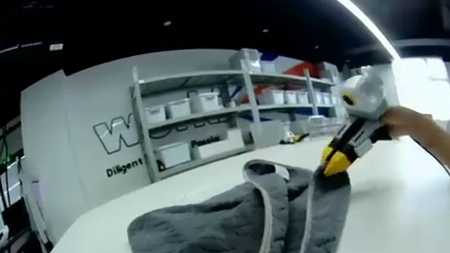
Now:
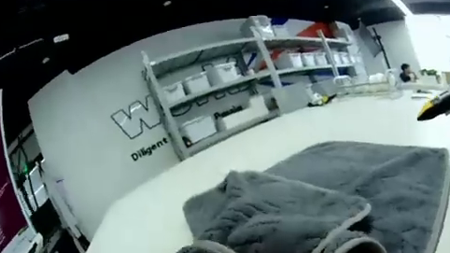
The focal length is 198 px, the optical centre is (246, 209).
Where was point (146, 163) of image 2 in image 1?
[119, 181]
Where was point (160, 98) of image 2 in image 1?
[141, 118]
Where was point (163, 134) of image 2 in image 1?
[139, 155]
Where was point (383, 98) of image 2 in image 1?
hidden
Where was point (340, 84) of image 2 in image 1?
[314, 123]
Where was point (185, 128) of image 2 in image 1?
[161, 151]
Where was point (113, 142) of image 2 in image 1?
[91, 154]
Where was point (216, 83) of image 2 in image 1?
[197, 111]
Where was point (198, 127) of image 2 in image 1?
[173, 152]
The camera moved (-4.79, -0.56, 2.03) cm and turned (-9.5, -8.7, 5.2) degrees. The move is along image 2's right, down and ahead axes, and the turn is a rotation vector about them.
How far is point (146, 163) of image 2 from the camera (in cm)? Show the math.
Same point in image 1: (119, 181)
Lens distortion: too large to triangulate
Depth by eye ≈ 235.6 cm
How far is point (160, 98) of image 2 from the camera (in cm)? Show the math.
Same point in image 1: (141, 118)
Lens distortion: too large to triangulate
Depth by eye ≈ 168.3 cm
